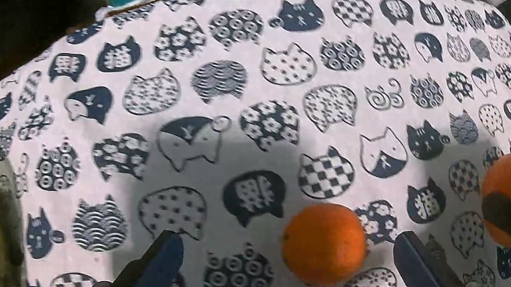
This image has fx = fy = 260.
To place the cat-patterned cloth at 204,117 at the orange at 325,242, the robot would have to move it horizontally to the right in the image.
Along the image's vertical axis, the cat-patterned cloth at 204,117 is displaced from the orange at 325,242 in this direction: up.
